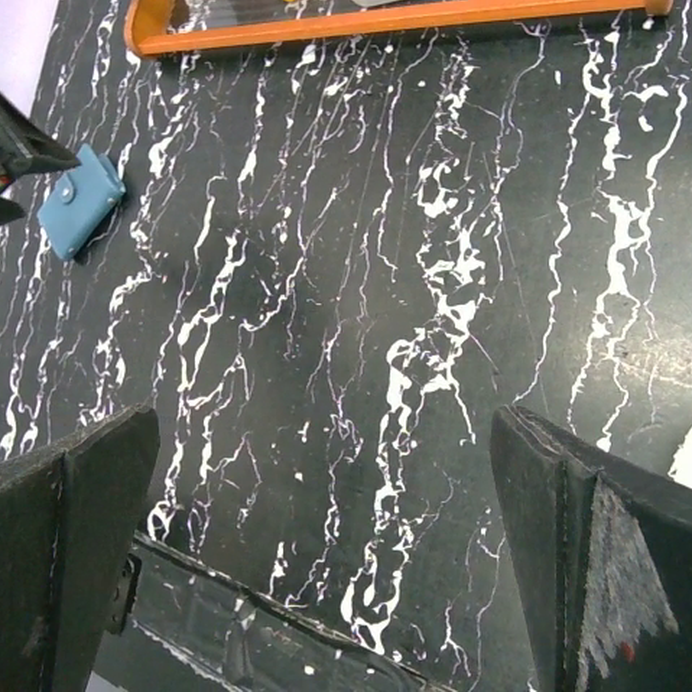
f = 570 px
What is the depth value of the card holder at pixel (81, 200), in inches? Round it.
Around 23 in.
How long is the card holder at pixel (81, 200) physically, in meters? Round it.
Around 0.11 m.
